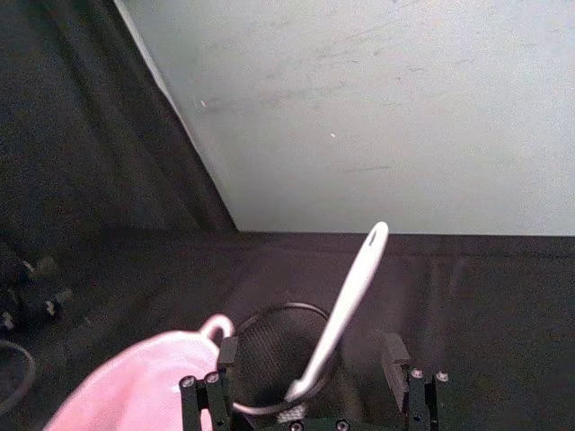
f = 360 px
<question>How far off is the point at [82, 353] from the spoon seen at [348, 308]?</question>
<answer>45.8 centimeters.</answer>
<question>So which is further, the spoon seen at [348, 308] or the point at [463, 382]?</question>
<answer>The point at [463, 382].</answer>
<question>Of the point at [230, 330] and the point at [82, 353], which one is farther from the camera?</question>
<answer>The point at [82, 353].</answer>
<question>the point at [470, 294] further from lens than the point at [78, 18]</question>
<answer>No.</answer>
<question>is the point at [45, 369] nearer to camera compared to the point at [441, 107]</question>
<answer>Yes.</answer>
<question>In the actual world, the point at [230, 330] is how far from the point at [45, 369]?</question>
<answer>34.5 centimeters.</answer>
